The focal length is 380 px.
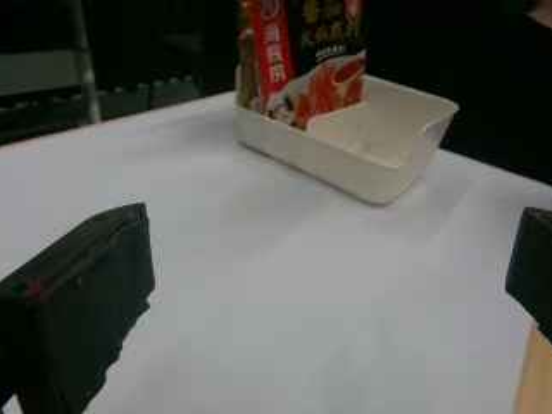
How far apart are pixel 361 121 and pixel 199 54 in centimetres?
135.2

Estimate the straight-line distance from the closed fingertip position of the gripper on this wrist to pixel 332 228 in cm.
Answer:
24.0

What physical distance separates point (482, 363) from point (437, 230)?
0.150m

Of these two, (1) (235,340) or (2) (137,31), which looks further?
(2) (137,31)

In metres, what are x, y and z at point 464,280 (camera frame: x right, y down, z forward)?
(0.159, 0.062, 0.307)

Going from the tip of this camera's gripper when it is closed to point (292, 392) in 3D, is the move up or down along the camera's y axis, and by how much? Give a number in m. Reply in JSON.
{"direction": "down", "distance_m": 0.098}

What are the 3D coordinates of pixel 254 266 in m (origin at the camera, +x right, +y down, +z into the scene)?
(-0.016, 0.047, 0.297)

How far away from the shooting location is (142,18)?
2.253 m

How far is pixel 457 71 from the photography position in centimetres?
64.0

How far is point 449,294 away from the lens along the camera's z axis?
290mm

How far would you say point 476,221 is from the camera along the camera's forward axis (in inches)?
15.17

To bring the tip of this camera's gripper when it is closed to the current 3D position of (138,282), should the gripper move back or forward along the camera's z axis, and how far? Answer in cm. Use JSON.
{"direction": "back", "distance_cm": 2.8}

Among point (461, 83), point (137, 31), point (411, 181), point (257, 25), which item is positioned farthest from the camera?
point (137, 31)

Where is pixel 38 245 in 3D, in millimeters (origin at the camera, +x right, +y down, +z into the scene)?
(-179, 29, 291)

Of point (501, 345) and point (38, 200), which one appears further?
point (38, 200)

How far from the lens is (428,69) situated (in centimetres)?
68.1

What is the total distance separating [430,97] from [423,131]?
10.8 centimetres

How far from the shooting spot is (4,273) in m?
0.266

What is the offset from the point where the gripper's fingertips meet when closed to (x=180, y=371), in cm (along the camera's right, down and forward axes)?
(-7.0, 8.7, 10.5)

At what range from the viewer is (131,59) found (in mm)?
2331

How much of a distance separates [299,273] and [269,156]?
0.195 meters

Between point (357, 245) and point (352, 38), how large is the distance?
0.780ft

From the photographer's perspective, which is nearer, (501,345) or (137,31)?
(501,345)

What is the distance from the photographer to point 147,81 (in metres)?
2.476

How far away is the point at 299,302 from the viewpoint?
26.9 cm

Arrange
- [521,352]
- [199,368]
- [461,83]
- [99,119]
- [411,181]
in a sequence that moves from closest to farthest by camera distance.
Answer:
1. [199,368]
2. [521,352]
3. [411,181]
4. [461,83]
5. [99,119]

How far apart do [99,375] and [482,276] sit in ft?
1.058
